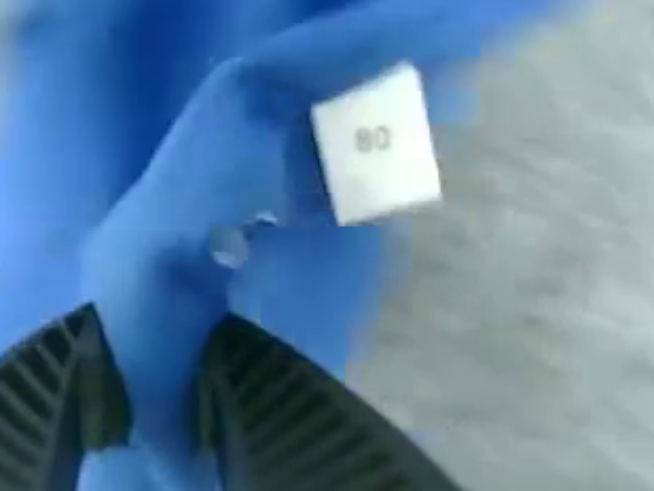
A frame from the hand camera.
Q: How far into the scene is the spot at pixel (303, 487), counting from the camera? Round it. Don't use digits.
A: Ten centimetres
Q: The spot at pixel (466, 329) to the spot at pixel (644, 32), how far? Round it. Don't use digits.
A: Seven centimetres
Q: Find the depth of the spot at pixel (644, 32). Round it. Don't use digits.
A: Twenty-one centimetres
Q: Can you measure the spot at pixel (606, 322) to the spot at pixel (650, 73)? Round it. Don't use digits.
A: Six centimetres
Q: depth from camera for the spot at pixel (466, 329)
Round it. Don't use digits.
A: Twenty-two centimetres
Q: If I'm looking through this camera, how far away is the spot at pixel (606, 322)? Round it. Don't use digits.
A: Twenty-two centimetres
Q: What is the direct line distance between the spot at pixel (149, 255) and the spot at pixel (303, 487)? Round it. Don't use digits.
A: Four centimetres
